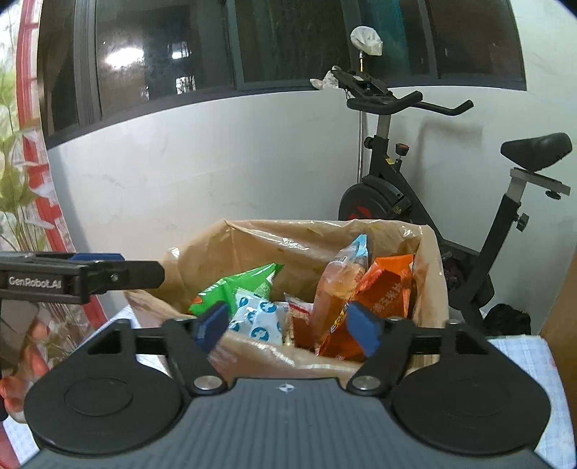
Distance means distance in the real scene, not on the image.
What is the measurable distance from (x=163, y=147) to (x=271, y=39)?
91.1 cm

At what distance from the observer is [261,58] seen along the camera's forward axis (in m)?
1.262

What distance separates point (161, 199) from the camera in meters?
1.077

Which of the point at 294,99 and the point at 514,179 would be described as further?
the point at 294,99

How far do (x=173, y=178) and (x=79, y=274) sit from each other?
3.513ft

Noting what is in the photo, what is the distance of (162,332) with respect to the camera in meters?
0.081

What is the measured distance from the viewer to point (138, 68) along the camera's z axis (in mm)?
985

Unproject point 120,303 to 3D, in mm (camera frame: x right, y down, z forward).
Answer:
(-797, 316, 1094)

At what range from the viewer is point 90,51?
812mm

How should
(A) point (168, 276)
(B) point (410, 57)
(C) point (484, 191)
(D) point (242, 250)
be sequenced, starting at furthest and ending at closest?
(B) point (410, 57) > (C) point (484, 191) > (D) point (242, 250) > (A) point (168, 276)

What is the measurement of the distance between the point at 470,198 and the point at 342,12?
1.510m

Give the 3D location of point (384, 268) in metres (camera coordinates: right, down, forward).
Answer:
(0.080, 0.025, 0.206)

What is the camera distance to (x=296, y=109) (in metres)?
1.261

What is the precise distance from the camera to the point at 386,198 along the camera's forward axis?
3.753ft

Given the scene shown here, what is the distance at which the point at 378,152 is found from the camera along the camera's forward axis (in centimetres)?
112.6

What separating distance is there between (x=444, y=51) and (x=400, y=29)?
0.378 m

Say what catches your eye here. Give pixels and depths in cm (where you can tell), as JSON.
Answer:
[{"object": "box", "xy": [274, 357], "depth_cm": 16.1}, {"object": "green bag", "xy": [234, 289], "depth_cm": 29.7}, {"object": "plant", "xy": [18, 202]}]

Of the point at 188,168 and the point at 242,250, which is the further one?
the point at 188,168
